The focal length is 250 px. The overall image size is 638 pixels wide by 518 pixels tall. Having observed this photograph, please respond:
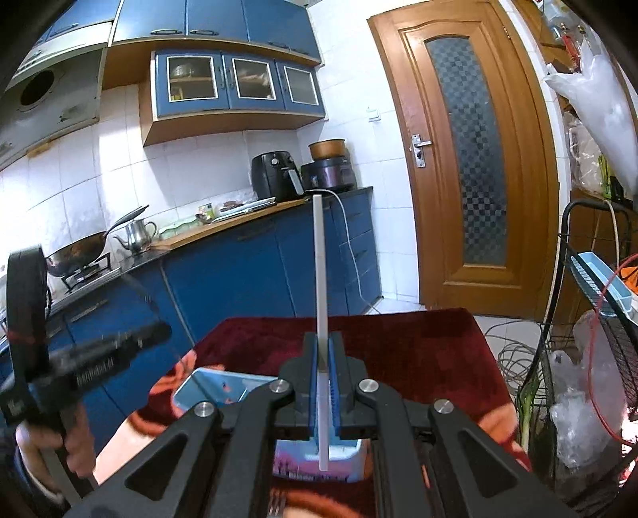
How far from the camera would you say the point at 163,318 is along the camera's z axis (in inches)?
25.99

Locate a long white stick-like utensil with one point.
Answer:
(320,259)

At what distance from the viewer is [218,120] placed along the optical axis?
0.955m

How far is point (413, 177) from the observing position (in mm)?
1173

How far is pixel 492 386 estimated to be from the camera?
0.241 meters

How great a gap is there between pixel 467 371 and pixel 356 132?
1.475 m

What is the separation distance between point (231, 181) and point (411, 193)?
1028mm

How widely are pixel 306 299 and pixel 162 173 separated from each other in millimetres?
986

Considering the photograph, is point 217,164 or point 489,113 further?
point 217,164

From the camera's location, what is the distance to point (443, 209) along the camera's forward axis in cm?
113.8

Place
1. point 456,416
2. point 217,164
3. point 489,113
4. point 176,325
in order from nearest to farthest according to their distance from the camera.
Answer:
point 456,416 → point 176,325 → point 489,113 → point 217,164

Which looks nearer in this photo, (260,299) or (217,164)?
(260,299)

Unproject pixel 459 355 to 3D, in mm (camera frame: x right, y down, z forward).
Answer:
(213, 120, 317)

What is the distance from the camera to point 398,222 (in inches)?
56.19

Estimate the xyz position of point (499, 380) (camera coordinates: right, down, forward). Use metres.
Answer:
(0.245, 0.142, 0.245)

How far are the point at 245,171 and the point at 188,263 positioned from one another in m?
0.871

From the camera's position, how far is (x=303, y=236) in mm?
1093

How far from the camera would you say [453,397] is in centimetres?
25.2
